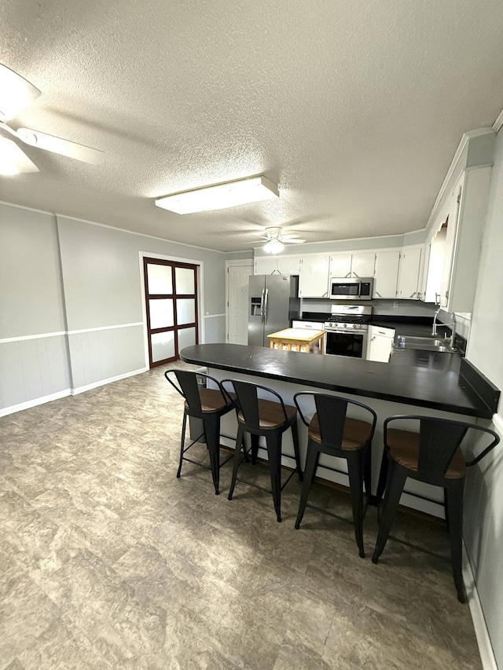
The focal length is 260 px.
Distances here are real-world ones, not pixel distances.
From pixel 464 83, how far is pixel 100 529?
122 inches

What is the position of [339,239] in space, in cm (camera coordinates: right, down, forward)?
(164, -176, 488)

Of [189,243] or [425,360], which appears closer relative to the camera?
[425,360]

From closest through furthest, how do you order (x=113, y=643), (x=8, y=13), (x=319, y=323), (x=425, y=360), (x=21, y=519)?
(x=8, y=13)
(x=113, y=643)
(x=21, y=519)
(x=425, y=360)
(x=319, y=323)

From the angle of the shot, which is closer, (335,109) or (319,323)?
(335,109)

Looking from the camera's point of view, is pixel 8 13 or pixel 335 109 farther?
pixel 335 109

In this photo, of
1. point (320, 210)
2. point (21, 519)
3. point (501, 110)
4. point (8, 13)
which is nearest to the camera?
point (8, 13)

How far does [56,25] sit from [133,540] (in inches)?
97.1

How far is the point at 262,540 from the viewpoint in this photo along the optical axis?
1.57m

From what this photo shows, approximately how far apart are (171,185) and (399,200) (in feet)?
7.70

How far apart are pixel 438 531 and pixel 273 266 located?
4785 millimetres

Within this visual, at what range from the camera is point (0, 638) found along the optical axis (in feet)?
3.71

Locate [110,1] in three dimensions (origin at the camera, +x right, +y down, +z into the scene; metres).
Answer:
(-0.48, -1.14, 0.90)

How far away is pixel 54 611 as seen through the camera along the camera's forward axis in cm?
123

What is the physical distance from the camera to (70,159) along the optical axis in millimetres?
1965

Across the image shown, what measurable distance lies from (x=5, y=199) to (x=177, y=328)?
3156 mm

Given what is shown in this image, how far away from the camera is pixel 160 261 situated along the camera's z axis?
16.2 feet

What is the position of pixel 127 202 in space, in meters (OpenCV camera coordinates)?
(-1.36, -1.46, 2.89)

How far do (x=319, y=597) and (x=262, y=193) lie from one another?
9.19 ft

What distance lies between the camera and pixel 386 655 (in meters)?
1.08

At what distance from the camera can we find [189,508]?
1814 millimetres

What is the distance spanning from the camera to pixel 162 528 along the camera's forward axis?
1.67 m

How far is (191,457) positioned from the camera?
2371mm
